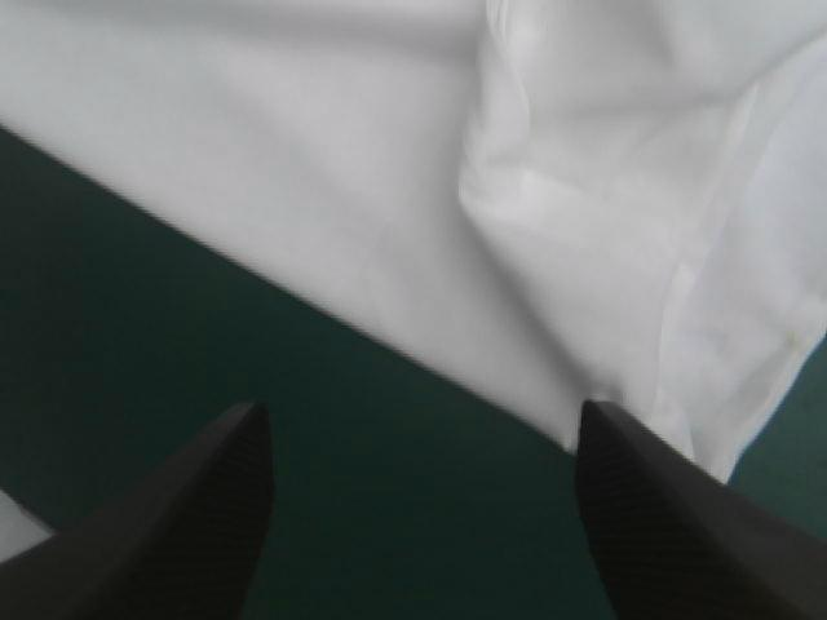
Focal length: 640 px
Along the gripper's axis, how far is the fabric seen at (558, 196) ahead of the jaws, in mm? 115 mm in the pointing direction.
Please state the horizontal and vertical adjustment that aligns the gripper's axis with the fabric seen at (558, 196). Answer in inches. Go 1.9 in right and 0.9 in up.
